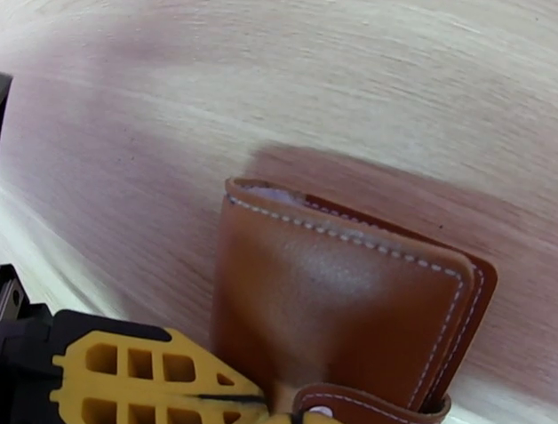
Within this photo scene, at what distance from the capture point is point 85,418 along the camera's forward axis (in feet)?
0.25

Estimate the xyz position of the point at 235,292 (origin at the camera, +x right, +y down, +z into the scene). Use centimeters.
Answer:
(-1.3, 2.3, 10.7)

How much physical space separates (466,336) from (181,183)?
0.345ft

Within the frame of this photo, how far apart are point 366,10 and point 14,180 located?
258mm

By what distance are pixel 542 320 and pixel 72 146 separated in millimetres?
210

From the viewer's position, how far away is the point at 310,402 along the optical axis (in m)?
0.09

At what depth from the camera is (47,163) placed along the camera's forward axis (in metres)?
0.19

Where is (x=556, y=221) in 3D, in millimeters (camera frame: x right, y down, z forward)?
(69, 1, 74)

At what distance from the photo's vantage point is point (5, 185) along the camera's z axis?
235 mm

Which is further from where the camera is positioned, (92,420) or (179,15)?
(179,15)

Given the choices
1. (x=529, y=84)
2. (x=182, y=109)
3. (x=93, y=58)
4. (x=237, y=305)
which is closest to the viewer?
(x=529, y=84)

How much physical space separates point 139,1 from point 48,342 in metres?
0.14

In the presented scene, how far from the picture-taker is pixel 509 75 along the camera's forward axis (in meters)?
0.07

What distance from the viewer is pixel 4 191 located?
0.24 m

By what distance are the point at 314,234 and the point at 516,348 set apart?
6.6 cm

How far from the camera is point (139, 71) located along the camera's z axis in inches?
5.38

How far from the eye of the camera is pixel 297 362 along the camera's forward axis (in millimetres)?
98

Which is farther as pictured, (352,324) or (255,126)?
(255,126)

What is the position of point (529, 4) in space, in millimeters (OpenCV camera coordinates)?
(63, -56, 67)

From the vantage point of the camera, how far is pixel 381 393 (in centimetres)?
8.5

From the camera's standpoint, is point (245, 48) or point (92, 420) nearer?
point (92, 420)

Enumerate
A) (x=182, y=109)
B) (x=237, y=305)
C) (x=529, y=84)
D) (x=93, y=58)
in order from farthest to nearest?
(x=93, y=58) → (x=182, y=109) → (x=237, y=305) → (x=529, y=84)
